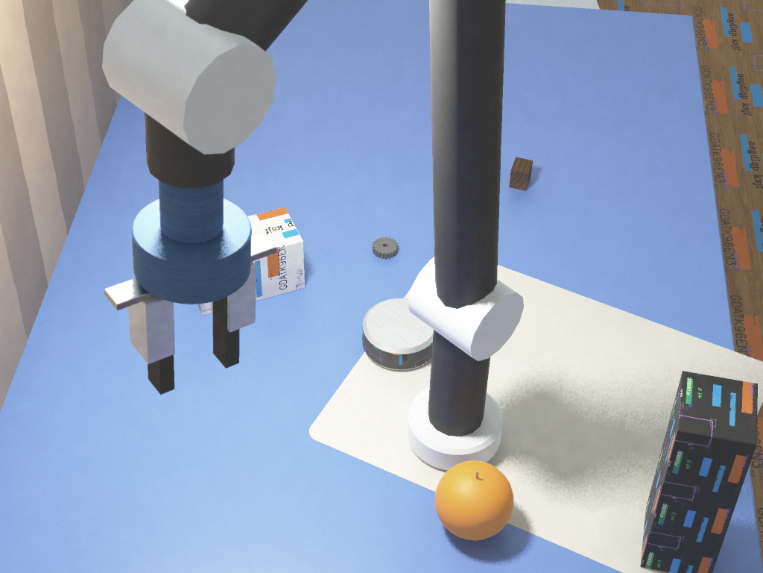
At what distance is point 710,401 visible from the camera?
3.923 feet

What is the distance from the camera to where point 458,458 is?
4.524 feet

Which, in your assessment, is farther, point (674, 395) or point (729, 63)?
point (729, 63)

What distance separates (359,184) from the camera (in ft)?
5.640

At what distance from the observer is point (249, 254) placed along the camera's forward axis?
943mm

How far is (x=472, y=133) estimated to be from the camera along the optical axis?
42.86 inches

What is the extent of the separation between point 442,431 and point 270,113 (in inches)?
24.19

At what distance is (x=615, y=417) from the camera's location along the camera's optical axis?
1454 millimetres

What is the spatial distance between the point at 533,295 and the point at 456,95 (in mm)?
559

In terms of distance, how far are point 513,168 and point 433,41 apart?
0.675 m

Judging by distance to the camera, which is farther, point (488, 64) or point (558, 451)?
point (558, 451)

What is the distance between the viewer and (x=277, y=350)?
59.61 inches

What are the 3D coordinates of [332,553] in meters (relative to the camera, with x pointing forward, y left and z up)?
(1.324, 0.048, -0.262)

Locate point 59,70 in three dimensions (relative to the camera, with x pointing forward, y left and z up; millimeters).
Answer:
(1558, 371, 249)

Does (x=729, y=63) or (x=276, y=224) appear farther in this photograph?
(x=729, y=63)

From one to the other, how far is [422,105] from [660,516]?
0.769 meters

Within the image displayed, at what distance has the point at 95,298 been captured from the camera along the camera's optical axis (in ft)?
5.139
